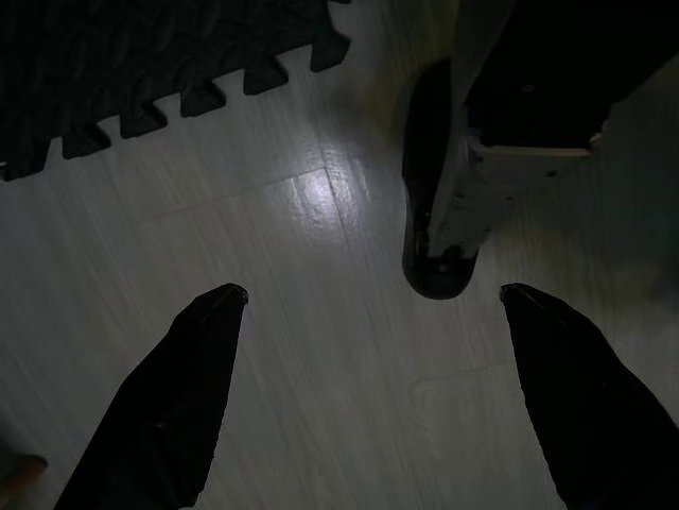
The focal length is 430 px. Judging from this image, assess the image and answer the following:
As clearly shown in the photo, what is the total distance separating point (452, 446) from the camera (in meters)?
0.53

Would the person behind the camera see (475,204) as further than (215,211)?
No

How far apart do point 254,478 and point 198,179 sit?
1.291 ft

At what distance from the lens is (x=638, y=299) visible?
452mm

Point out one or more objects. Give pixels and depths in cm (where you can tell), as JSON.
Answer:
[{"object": "dark interlocking foam mat", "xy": [137, 53]}, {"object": "pale wood-look floor", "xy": [309, 350], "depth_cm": 49.8}]

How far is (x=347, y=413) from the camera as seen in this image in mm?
523

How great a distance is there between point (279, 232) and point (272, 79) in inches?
5.88

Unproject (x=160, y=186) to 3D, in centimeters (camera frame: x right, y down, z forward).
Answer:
(-18.9, -7.0, 43.4)

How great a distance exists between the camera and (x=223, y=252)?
1.504 feet

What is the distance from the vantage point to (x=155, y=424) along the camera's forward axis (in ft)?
0.21

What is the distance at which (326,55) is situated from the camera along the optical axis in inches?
13.93

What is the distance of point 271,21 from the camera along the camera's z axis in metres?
0.34

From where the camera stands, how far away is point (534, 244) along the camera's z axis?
438 millimetres

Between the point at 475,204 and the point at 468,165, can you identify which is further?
the point at 475,204

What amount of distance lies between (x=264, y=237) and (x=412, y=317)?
0.594ft

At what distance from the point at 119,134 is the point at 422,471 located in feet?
1.69

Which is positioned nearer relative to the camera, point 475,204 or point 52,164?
point 475,204

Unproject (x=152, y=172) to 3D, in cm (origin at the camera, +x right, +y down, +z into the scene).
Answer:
(-19.5, -8.3, 42.8)
